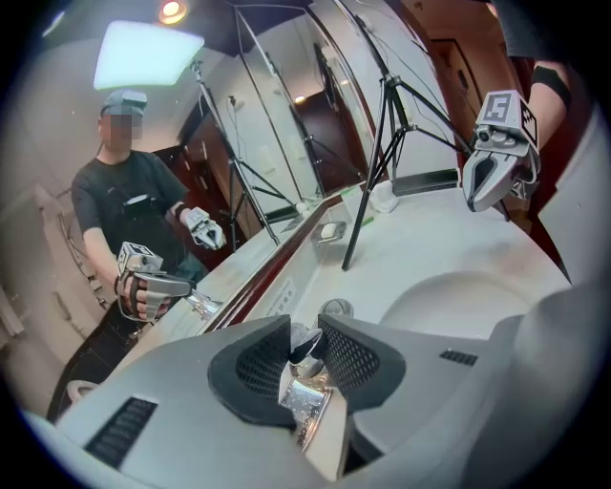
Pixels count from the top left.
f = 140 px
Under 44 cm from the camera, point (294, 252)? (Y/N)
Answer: Y.
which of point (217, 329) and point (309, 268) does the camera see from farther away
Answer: Point (309, 268).
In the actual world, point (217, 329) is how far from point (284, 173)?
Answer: 82.4 cm.
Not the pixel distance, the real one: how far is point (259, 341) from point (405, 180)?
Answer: 76.1 cm.
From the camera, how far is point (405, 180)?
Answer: 54.5 cm.
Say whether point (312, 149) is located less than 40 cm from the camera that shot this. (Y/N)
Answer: N.
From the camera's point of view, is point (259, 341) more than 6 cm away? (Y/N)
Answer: Y.
